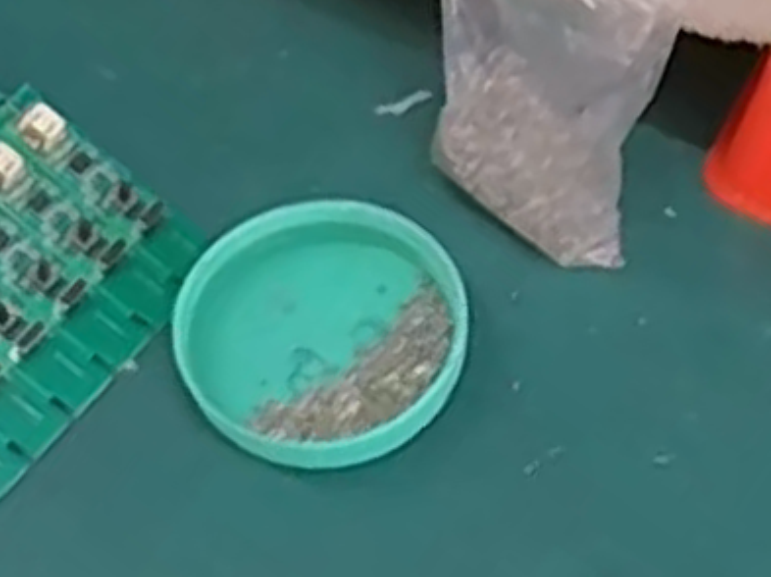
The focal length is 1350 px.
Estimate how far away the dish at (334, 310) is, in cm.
32.0
